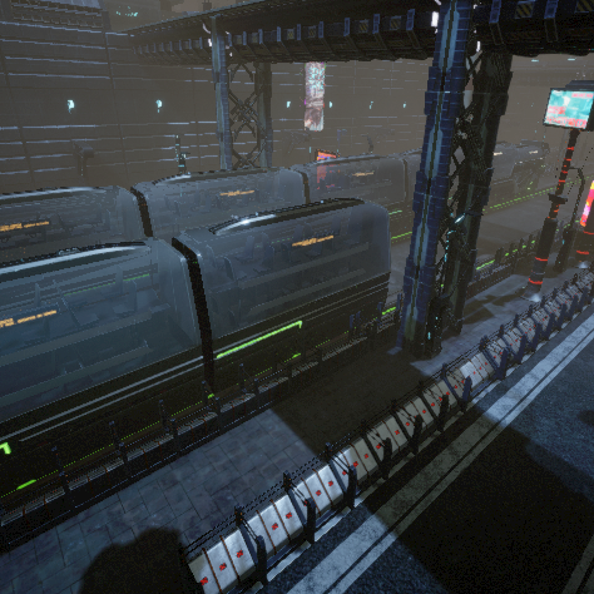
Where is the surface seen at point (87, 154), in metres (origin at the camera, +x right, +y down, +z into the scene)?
(-13.46, -9.31, 26.35)

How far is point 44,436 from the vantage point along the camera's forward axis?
1042 cm

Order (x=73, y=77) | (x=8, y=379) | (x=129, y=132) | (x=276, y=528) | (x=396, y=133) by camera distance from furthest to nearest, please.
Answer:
(x=396, y=133) > (x=129, y=132) > (x=73, y=77) > (x=8, y=379) > (x=276, y=528)

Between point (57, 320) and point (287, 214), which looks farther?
point (287, 214)

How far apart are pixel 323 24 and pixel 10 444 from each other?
49.9 ft

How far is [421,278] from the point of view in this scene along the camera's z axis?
525 inches

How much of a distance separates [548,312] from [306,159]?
30831 millimetres

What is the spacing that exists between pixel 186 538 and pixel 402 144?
49297 millimetres

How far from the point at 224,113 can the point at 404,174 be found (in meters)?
11.8

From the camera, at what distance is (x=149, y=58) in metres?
27.0

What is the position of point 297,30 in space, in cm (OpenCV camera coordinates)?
(4, -1013, 1436)

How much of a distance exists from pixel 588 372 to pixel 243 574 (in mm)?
12913

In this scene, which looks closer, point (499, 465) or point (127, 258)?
point (499, 465)

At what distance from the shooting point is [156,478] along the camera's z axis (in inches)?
425

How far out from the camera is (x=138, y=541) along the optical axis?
9456mm

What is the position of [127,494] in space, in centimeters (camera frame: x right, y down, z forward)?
(-398, 463, 1043)

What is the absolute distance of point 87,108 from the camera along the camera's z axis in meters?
28.5

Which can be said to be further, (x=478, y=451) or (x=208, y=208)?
(x=208, y=208)

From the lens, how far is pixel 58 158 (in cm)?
2865

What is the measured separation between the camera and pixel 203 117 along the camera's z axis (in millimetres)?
33321

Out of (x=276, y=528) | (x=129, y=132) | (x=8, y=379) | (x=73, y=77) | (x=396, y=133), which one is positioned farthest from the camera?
(x=396, y=133)

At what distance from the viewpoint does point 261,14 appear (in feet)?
51.1

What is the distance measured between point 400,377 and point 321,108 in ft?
107
